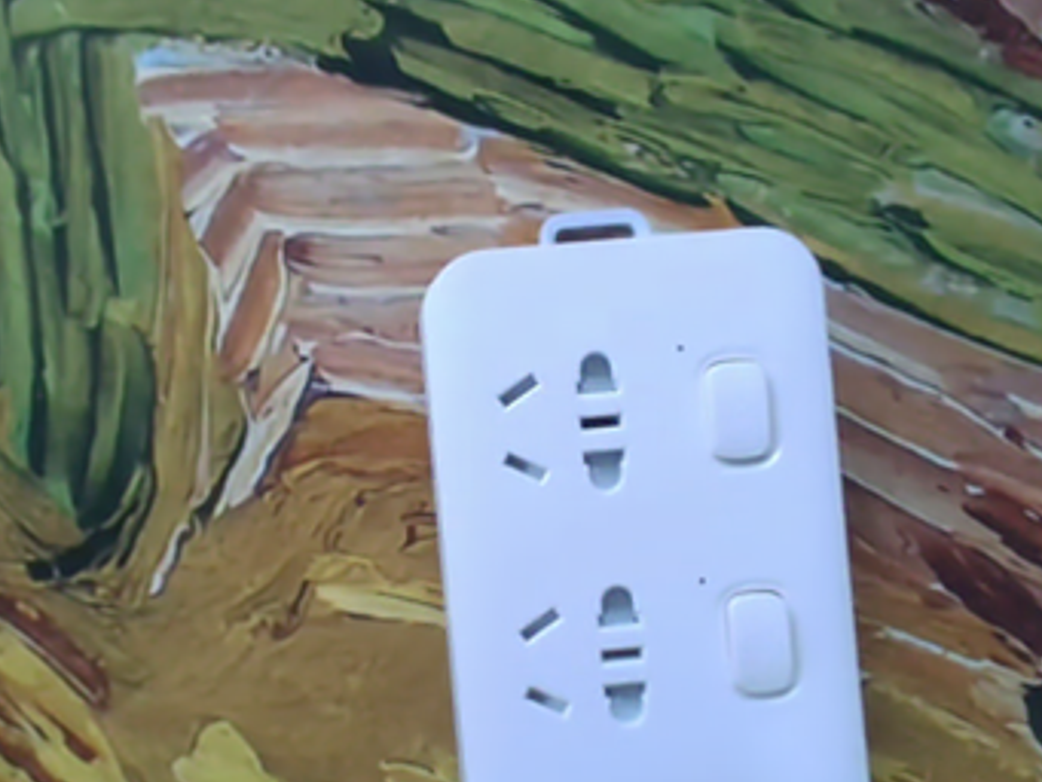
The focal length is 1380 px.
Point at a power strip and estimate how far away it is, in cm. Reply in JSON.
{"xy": [621, 340], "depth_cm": 24.2}
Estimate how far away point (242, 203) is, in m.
0.266
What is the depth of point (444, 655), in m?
0.269
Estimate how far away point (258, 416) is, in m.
0.266
